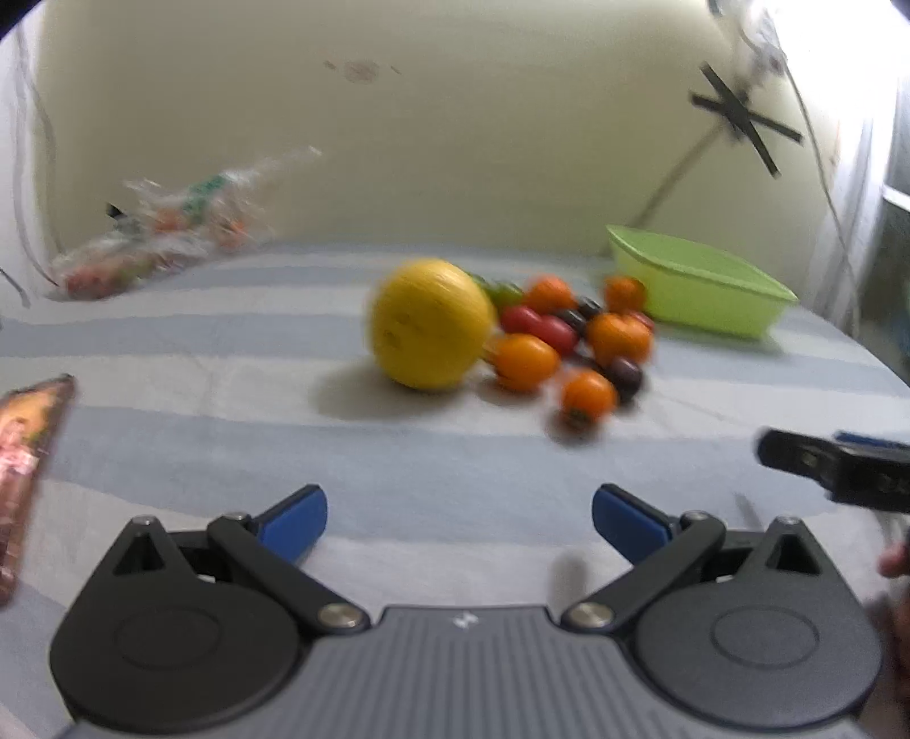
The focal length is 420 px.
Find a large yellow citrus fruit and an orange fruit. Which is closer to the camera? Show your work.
Large yellow citrus fruit: pixel (431, 322), depth ≈ 19.7 cm
Orange fruit: pixel (522, 360), depth ≈ 22.1 cm
Depths: 19.7 < 22.1
Closer to the camera: large yellow citrus fruit
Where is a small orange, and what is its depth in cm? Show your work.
Position in the image: (547, 296)
Edge pixels: (523, 300), (571, 289)
Span in pixels = √((571 - 523)² + (300 - 289)²) = 49 px
Actual span ≈ 3.4 cm
Distance = focal length × actual span / span in pixels = 420 × 3.4 / 49 = 29.1 cm
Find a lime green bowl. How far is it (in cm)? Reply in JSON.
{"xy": [699, 286], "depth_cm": 29.6}
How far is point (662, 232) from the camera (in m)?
0.518
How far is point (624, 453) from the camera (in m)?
0.204
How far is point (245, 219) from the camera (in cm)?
43.7
